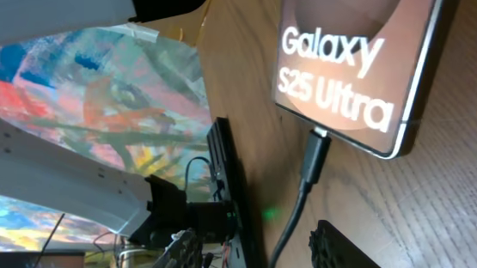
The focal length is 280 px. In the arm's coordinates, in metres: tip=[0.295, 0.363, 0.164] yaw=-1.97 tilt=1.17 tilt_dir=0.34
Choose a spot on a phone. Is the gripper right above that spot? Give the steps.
Phone: at (361, 39)
Spot straight below the gripper: (473, 245)
Gap right in the image ≈ 0.040 m (as if seen from straight overhead; perspective puts the point's pixel left of the landing spot)
Gap up in the image ≈ 0.068 m
Image right, in the arm's axes = (cos(yaw), sin(yaw)) = (cos(-1.97), sin(-1.97)) = (-0.389, -0.921)
Image up, in the arm's axes = (-sin(yaw), cos(yaw)) = (0.921, -0.389)
Move = gap right × image right + gap up × image up = 0.040 × (-0.389, -0.921) + 0.068 × (0.921, -0.389) = (0.047, -0.063) m
Target = tip + move = (0.295, 0.363) + (0.047, -0.063) = (0.342, 0.300) m
Length of the move = √(0.047² + (-0.063)²) = 0.079 m
Lined up (within 0.02 m)? 0.079 ≥ 0.02, so no
